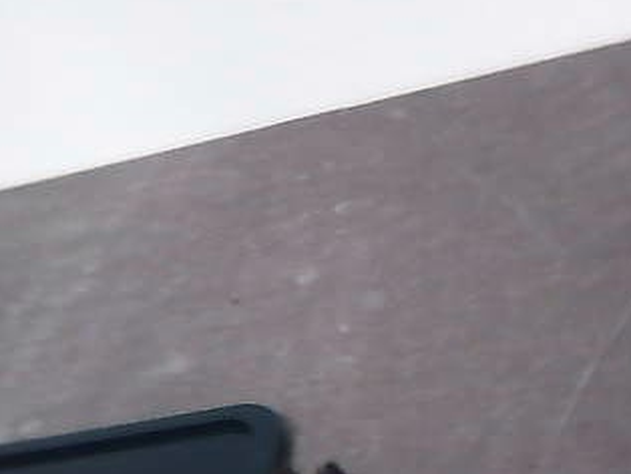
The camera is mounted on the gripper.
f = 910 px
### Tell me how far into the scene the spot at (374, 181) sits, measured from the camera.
around 58.1 centimetres

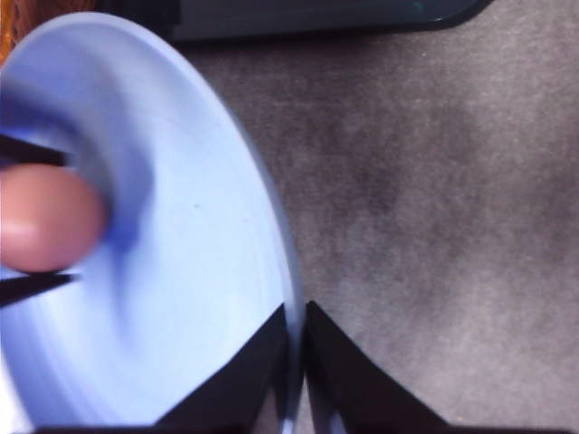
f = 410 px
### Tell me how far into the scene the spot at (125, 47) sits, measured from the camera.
around 13.3 centimetres

